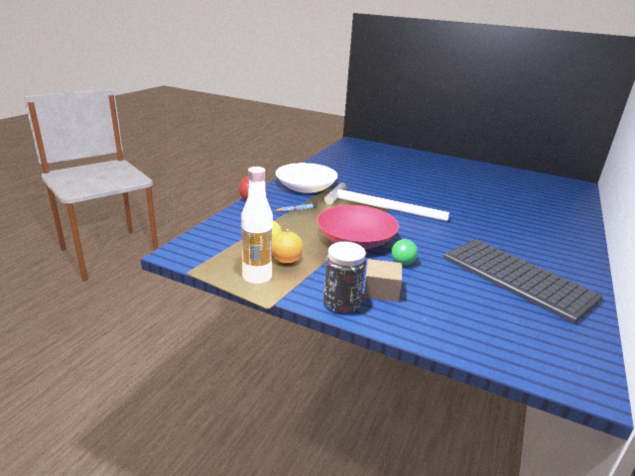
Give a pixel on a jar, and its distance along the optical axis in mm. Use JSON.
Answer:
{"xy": [344, 277], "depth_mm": 845}

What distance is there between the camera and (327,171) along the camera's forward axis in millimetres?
1457

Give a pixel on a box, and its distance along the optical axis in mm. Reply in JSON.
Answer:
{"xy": [383, 281], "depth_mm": 914}

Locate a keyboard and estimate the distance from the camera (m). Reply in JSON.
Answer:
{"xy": [525, 280], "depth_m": 0.999}

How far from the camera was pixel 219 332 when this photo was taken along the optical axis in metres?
2.123

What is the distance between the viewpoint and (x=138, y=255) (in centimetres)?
266.6

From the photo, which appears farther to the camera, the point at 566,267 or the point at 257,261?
the point at 566,267

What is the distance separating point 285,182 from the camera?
1350 mm

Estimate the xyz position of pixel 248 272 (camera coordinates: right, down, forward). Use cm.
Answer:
(-13.8, 6.9, 95.1)

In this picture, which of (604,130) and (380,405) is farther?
(380,405)

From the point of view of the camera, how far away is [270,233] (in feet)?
3.037

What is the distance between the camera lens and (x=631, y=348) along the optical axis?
31.32 inches

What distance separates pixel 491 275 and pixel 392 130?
3.198 feet

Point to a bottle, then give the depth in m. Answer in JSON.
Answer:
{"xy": [257, 230], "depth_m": 0.903}

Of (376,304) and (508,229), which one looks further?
(508,229)

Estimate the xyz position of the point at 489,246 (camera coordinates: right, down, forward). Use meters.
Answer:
(0.408, 0.020, 1.125)

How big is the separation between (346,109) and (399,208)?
0.749 meters

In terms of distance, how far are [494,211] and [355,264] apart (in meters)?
0.682

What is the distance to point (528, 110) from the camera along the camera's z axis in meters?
1.614

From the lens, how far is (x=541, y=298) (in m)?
0.945

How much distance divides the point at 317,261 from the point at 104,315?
152.7 cm
